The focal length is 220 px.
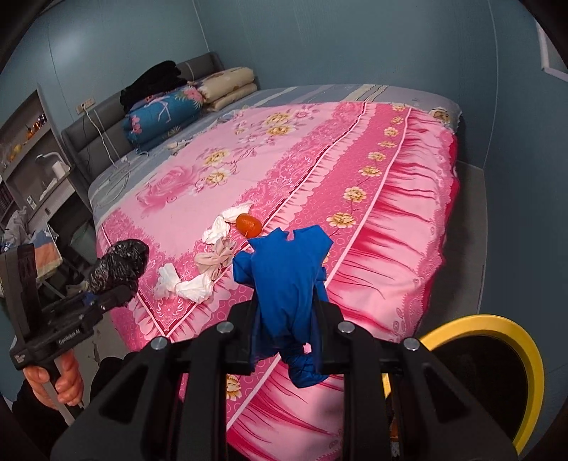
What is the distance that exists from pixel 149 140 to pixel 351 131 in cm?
141.8

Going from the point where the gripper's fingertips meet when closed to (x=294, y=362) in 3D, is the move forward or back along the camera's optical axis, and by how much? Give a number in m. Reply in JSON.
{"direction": "back", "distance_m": 0.030}

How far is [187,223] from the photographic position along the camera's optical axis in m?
0.54

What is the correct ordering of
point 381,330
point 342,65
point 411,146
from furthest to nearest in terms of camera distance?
1. point 342,65
2. point 411,146
3. point 381,330

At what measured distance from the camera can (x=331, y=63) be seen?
1297 mm

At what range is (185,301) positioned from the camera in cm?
36.1

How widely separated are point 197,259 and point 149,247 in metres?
0.24

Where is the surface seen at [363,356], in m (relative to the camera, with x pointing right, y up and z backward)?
(0.025, -0.041, -0.059)

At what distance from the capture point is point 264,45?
1454mm

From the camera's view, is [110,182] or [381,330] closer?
[381,330]

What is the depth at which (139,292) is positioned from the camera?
1.282 feet

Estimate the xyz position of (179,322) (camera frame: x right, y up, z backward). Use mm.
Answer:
(-187, -163, -327)

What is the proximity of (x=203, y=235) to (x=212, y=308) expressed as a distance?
179 millimetres

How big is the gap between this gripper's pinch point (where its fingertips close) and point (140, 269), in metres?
0.18

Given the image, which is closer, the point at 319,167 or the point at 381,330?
the point at 381,330

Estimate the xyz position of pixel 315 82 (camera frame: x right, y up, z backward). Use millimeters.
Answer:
(247, 1233, -1515)

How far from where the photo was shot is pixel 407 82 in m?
1.06

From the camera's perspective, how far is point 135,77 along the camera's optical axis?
52.86 inches

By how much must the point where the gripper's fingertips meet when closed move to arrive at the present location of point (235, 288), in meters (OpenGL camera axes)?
(-0.086, -0.063, -0.232)

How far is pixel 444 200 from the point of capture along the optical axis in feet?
1.29

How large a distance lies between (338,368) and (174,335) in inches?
13.81

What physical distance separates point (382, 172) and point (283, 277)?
0.47 metres

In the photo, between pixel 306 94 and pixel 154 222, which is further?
pixel 306 94

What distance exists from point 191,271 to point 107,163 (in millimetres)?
1808

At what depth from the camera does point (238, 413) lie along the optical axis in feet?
0.70

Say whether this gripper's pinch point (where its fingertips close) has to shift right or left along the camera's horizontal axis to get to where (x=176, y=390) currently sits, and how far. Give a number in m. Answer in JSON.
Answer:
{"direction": "left", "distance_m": 0.040}

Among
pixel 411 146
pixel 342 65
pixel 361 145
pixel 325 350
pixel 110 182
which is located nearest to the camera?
pixel 325 350
